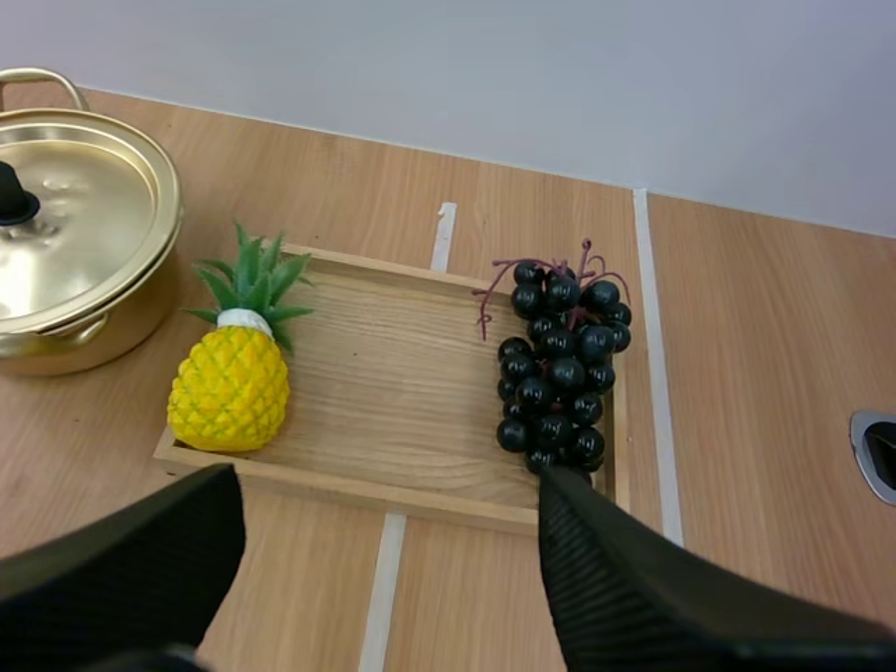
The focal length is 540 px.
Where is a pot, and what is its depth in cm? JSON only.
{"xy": [88, 185], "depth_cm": 31.3}
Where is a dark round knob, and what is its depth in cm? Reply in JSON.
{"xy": [20, 203], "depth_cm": 28.7}
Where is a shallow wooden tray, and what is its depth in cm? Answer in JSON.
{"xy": [394, 416], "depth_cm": 33.2}
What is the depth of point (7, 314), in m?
0.267
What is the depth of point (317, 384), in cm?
33.7
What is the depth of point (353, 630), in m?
0.277
